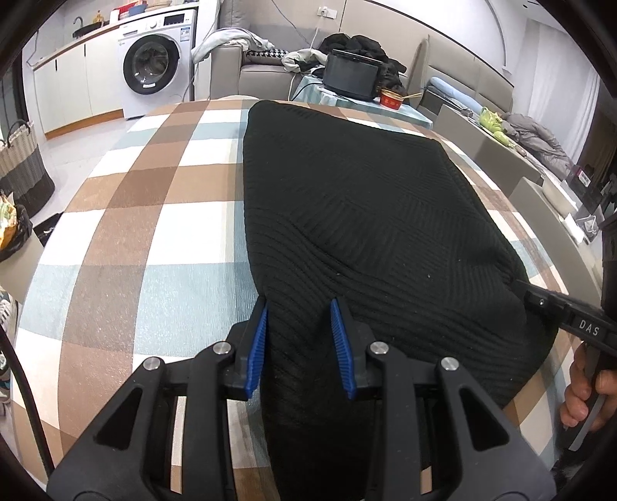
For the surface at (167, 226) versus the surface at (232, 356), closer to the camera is the surface at (232, 356).
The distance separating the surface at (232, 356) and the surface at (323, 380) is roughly 6 cm.
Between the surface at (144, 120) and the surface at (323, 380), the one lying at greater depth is the surface at (144, 120).
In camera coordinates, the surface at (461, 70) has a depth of 191 cm.
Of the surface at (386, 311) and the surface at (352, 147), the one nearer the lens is the surface at (386, 311).
